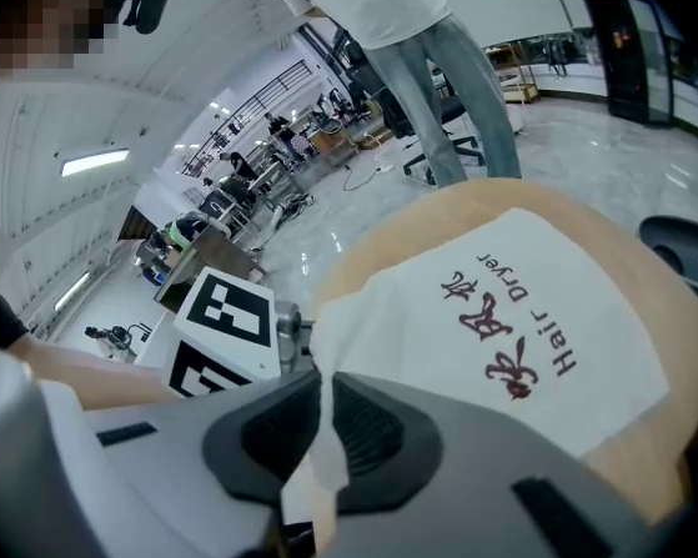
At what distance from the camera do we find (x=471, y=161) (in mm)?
1063

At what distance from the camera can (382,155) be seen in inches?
82.79

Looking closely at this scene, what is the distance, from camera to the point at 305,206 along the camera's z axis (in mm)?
2528

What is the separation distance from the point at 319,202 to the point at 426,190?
58.19 inches

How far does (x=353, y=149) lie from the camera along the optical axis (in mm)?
2877

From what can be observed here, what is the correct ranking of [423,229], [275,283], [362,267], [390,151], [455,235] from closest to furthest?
1. [455,235]
2. [423,229]
3. [362,267]
4. [275,283]
5. [390,151]

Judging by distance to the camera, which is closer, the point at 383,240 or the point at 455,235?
the point at 455,235

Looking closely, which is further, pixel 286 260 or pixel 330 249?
pixel 286 260

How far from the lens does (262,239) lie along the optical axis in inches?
112.76

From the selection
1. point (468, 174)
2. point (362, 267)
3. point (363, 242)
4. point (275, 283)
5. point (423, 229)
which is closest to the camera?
point (423, 229)

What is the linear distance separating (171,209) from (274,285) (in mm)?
3550

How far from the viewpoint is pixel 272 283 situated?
1588mm

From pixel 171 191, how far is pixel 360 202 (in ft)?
12.288

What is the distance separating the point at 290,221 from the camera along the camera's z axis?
2.506 metres

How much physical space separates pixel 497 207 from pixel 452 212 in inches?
2.78

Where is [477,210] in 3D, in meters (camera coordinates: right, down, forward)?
(0.201, -0.107, 0.259)

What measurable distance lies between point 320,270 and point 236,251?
2.874 feet

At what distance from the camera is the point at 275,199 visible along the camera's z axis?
322.8cm

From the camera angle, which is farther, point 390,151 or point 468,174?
point 390,151

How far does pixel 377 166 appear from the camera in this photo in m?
1.919

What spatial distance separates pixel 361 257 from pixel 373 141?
2.997 meters

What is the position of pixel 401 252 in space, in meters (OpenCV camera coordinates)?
(0.087, -0.044, 0.310)

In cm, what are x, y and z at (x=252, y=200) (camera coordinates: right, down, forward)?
(-198.4, -166.3, 351.5)
